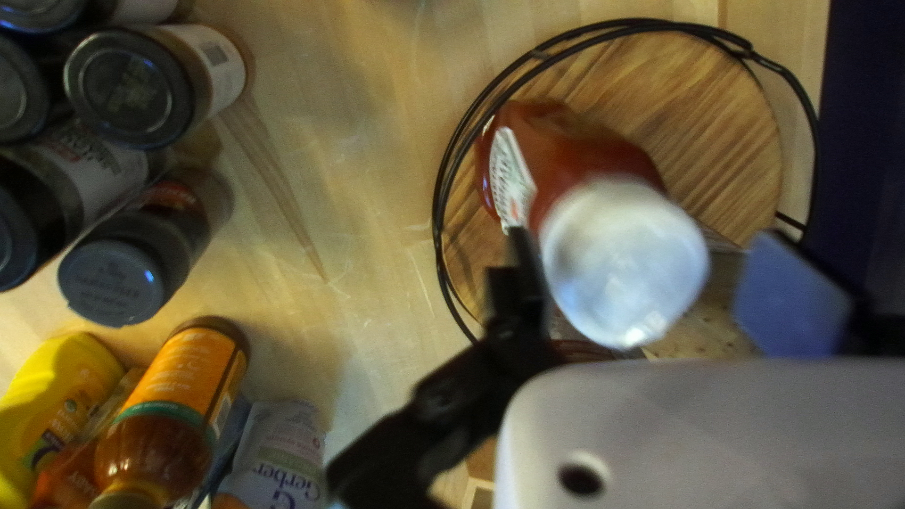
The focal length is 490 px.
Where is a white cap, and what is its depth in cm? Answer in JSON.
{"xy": [623, 248], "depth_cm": 15.3}
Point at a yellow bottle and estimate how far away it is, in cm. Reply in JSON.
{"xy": [70, 373], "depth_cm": 31.1}
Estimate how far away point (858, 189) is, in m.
0.507
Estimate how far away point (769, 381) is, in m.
0.086
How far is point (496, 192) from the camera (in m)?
0.255
